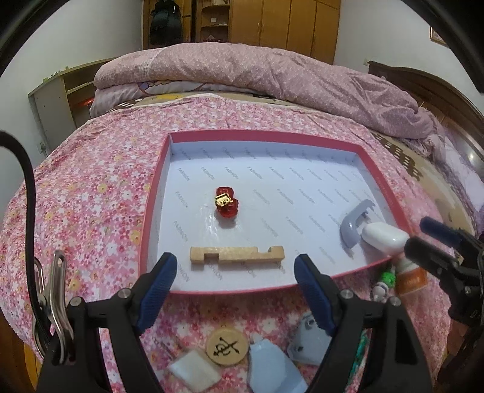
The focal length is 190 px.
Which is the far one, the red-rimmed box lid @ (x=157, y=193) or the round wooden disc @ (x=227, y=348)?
The red-rimmed box lid
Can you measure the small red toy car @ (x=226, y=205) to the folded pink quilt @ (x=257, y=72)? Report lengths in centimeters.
Approximately 58.4 cm
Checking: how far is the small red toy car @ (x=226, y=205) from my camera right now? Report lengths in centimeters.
Approximately 16.4 cm
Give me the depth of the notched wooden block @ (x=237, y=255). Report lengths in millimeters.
Approximately 142 mm
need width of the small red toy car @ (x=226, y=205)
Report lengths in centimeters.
Approximately 2.1 cm
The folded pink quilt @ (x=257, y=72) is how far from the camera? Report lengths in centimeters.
Approximately 51.3 cm
